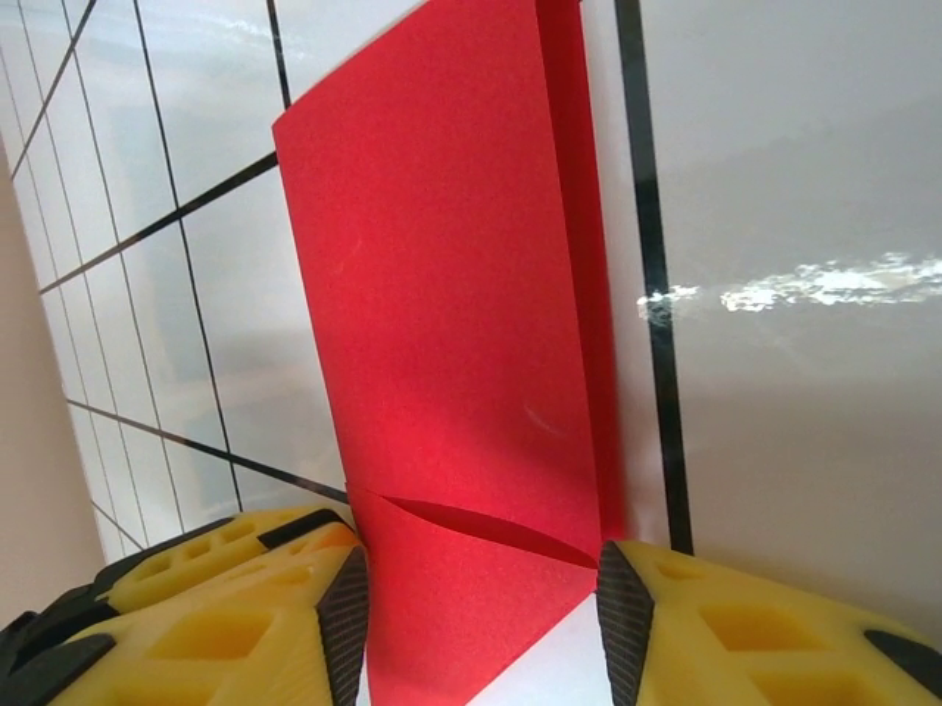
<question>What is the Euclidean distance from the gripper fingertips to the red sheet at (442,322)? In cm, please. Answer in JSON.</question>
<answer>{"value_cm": 5}</answer>
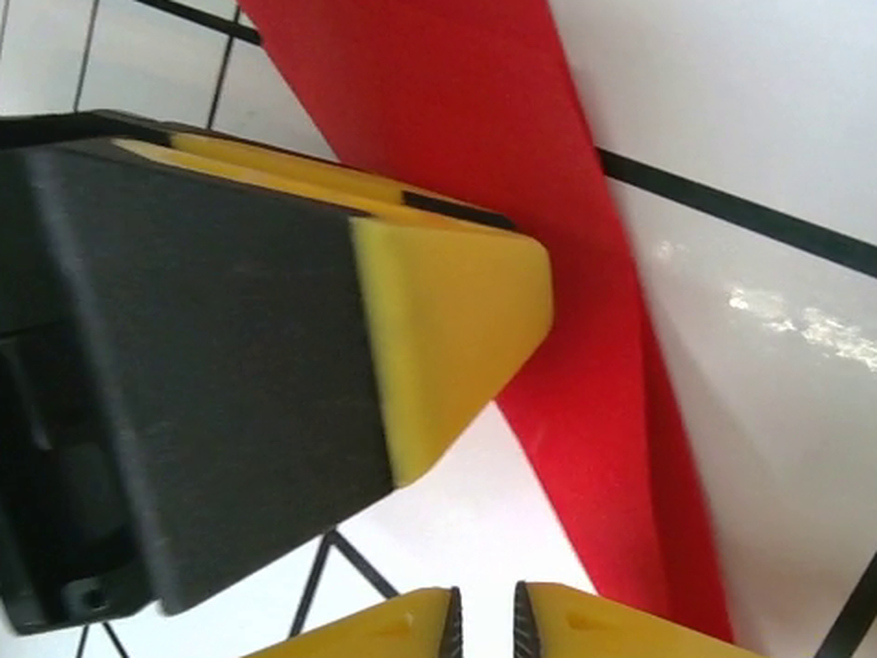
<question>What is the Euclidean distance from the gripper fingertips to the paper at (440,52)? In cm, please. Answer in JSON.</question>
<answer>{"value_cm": 11}</answer>
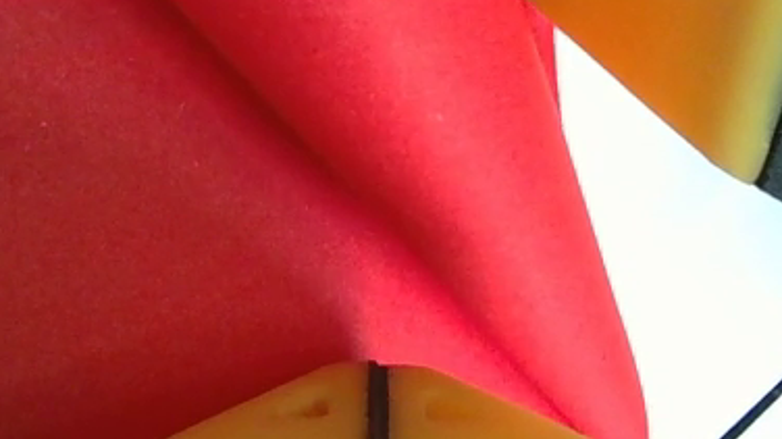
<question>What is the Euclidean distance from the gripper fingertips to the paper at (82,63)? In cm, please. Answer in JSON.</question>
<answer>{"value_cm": 5}</answer>
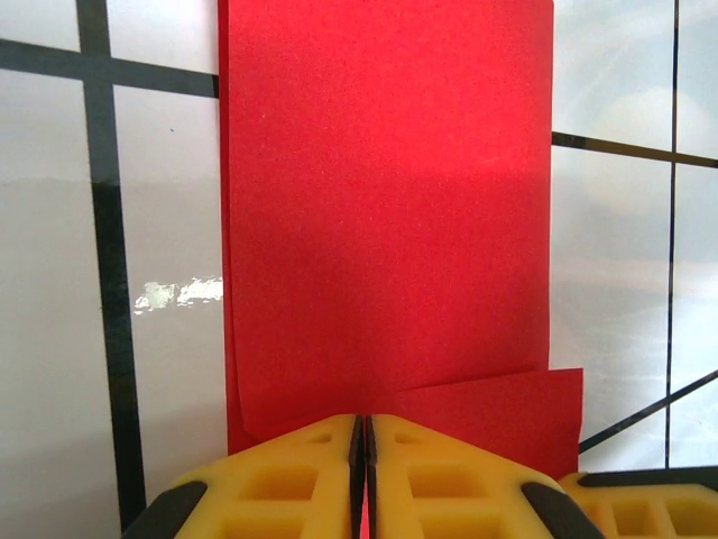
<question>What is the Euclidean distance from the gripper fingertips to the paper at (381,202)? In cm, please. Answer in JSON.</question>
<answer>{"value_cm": 5}</answer>
